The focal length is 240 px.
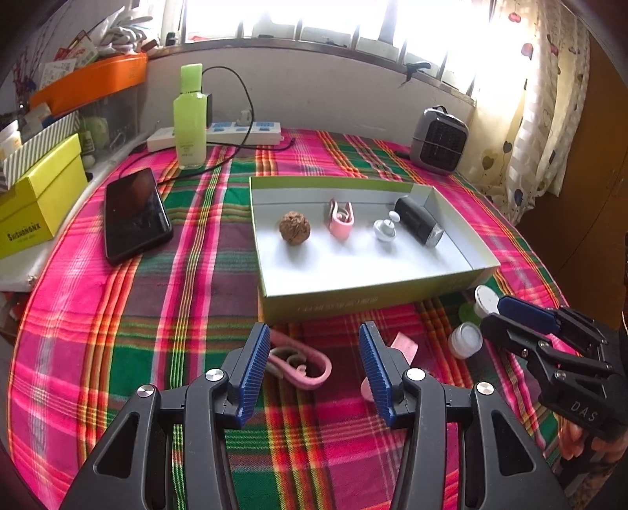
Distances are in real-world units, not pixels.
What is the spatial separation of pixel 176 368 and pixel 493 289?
0.315 meters

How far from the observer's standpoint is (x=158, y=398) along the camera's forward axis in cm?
6.1

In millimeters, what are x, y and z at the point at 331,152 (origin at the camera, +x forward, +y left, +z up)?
(402, -32, 207)

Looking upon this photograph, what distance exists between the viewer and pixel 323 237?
230mm

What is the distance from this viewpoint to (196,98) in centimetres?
22.9

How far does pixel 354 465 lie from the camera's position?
105 millimetres

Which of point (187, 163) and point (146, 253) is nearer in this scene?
point (146, 253)

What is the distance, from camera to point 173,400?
6.3 cm

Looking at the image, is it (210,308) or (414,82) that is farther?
(414,82)

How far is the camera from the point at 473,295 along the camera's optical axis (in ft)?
0.693

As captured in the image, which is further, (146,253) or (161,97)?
(161,97)

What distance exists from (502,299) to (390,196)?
0.605ft

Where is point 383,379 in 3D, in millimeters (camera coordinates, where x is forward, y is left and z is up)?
(76, -25, -40)

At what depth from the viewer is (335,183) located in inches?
9.95

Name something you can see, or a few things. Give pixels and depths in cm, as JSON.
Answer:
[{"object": "small white jar", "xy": [466, 339], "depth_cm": 15.5}, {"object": "small heater", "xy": [440, 141], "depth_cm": 38.7}, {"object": "small white knob", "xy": [385, 230], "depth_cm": 23.1}, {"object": "black lighter-like case", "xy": [419, 221], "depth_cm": 24.4}, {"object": "black phone", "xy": [134, 214], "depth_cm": 20.0}, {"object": "power strip", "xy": [220, 135], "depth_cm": 34.9}]

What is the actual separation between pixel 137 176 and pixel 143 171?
1.3cm

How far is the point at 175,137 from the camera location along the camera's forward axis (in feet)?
0.838

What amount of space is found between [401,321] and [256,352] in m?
0.128
